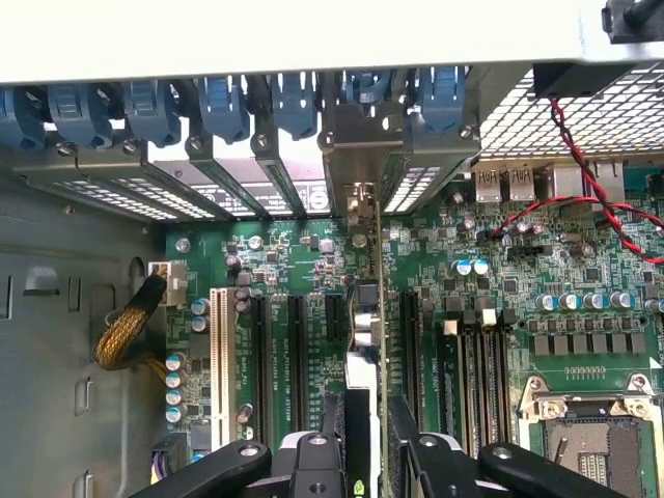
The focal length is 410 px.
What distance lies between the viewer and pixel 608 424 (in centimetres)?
21.7

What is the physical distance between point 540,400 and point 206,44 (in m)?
0.23

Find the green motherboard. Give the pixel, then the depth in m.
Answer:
[302, 260], 0.230 m

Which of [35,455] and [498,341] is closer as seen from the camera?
[35,455]

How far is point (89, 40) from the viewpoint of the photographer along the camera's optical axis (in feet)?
0.27

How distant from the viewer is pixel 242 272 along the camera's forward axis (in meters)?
0.23

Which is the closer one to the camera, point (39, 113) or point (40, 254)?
point (39, 113)

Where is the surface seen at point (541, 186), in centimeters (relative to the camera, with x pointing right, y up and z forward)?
(11.3, 3.6, 21.8)

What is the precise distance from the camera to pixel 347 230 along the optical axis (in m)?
0.23

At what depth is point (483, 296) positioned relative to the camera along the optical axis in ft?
0.74

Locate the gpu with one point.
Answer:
[363,323]

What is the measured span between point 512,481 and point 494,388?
0.14m

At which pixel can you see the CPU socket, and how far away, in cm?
(591, 437), 21.6 cm

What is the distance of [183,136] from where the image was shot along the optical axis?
123 mm

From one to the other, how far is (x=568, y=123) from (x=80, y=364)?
0.22m

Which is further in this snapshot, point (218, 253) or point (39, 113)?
point (218, 253)

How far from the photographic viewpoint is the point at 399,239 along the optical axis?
0.23m

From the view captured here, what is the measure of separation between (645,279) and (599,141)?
97 mm

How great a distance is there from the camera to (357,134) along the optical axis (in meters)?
0.12

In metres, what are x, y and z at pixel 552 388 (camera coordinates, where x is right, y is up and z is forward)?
(0.121, -0.073, 0.220)
